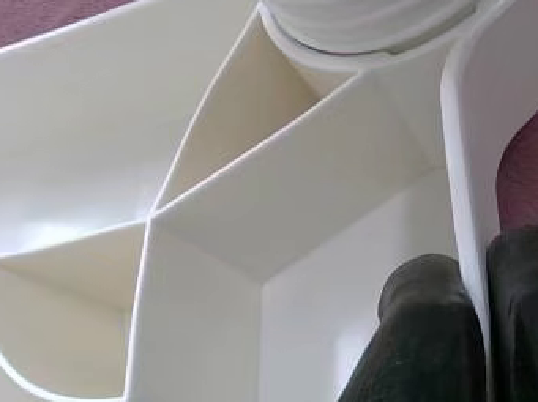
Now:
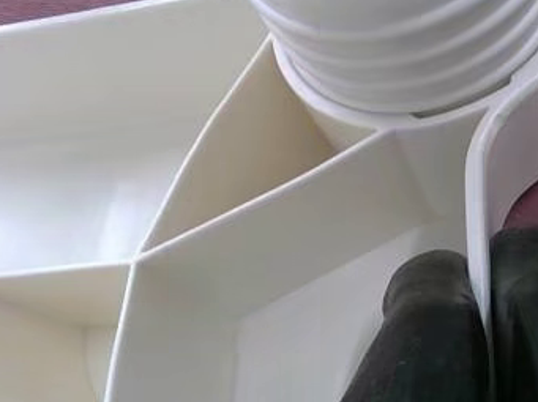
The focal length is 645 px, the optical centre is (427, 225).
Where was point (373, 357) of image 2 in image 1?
on the gripper
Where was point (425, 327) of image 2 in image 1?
on the gripper
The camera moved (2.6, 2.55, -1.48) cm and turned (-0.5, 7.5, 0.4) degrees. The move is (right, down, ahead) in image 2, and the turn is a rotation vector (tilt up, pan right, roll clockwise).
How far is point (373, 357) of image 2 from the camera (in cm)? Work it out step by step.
Match in image 1: it moves with the camera, so can't triangulate
Depth by eye ≈ 7.0 cm
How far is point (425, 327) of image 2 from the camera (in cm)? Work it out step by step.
Match in image 1: it moves with the camera, so can't triangulate
Depth by eye ≈ 6.9 cm
